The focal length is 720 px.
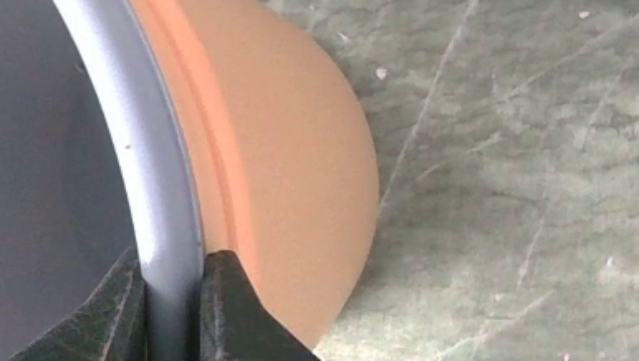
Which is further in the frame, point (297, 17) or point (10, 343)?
point (297, 17)

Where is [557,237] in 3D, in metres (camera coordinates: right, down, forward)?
(0.112, 0.027, 0.364)

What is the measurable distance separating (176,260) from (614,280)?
288mm

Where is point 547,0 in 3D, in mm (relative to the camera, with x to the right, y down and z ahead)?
(107, -86, 361)

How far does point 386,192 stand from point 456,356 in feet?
0.297

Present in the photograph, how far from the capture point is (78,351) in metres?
0.086

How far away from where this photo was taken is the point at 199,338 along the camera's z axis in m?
0.118

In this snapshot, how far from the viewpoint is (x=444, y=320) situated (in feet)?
1.258

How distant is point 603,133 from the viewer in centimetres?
35.6

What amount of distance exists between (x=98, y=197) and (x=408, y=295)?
0.169 meters

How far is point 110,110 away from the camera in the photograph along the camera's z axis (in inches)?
4.64

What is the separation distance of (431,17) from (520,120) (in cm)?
6.8

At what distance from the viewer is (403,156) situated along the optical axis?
1.268 feet

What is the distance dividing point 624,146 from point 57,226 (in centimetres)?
26.5

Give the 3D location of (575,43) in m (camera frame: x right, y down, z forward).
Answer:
(0.118, -0.064, 0.358)

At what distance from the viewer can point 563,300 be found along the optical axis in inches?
14.35

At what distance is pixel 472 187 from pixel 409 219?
36mm

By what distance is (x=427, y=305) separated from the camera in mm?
386

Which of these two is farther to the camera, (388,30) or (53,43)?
(388,30)

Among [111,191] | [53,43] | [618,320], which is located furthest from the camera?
[618,320]

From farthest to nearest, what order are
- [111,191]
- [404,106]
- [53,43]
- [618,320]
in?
[404,106] → [618,320] → [111,191] → [53,43]

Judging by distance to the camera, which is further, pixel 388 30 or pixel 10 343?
pixel 388 30

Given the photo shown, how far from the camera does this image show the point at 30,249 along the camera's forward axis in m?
0.306
